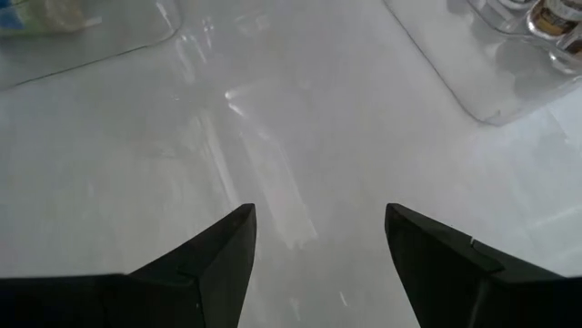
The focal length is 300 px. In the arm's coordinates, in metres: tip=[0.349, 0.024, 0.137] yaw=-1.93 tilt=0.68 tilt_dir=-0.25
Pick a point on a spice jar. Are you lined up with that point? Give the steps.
Spice jar: at (555, 17)
Where the gripper would land if lowered straight down: (325, 241)
Error right in the picture: about 0.210 m
Error up in the picture: about 0.191 m
Picture right, in the arm's axes = (cos(yaw), sin(yaw)) = (cos(-1.93), sin(-1.93)) = (-0.352, -0.936)
Picture up, in the arm's axes = (-sin(yaw), cos(yaw)) = (0.936, -0.352)
Move = error right * picture right + error up * picture up = 0.210 * (-0.352, -0.936) + 0.191 * (0.936, -0.352) = (0.105, -0.264) m
New position = tip + move = (0.349, 0.024) + (0.105, -0.264) = (0.454, -0.240) m
Length of the move = sqrt(0.105^2 + (-0.264)^2) = 0.284 m
Lined up (within 0.02 m)? 0.284 >= 0.02, so no
